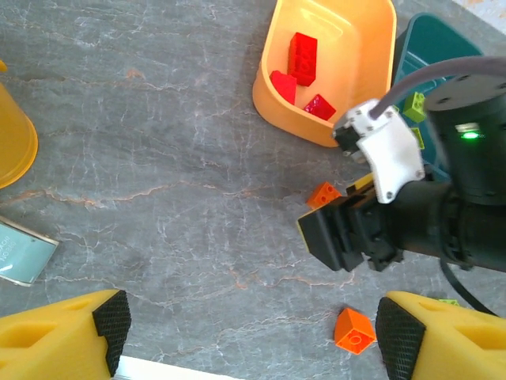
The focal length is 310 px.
remaining TCP advance to the orange lego at (x=353, y=334)? 6.5in
Can you see if the orange lego at (x=353, y=334) is left of the fingertips? nope
